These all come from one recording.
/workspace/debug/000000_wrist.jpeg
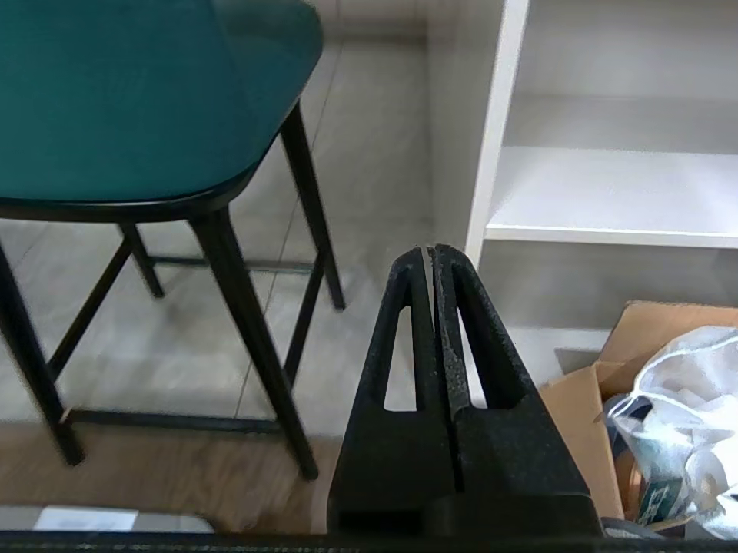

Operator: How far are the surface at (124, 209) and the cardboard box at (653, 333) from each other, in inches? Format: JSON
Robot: {"value_in": 24.1}
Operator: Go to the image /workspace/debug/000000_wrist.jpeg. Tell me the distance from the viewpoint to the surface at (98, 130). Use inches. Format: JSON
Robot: {"value_in": 14.5}
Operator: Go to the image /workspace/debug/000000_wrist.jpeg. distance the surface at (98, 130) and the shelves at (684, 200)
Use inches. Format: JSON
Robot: {"value_in": 23.1}
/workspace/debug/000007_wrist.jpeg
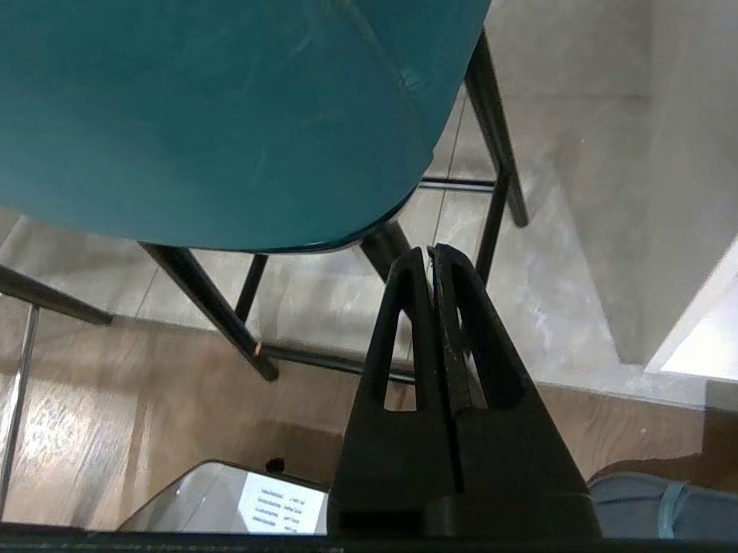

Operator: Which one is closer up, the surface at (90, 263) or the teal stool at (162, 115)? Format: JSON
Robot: {"value": "teal stool at (162, 115)"}
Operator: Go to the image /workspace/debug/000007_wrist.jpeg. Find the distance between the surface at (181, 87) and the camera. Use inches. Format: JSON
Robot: {"value_in": 7.3}
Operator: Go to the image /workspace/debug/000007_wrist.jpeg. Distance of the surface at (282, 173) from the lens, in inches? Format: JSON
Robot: {"value_in": 9.7}
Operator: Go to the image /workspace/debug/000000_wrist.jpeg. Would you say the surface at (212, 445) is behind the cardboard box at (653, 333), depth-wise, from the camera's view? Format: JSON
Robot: {"value": true}
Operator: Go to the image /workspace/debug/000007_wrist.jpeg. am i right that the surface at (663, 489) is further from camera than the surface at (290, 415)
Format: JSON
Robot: {"value": false}
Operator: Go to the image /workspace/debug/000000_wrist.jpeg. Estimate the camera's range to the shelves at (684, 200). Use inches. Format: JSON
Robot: {"value_in": 21.6}
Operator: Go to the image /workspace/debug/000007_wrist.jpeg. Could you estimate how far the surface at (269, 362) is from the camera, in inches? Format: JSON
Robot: {"value_in": 34.3}
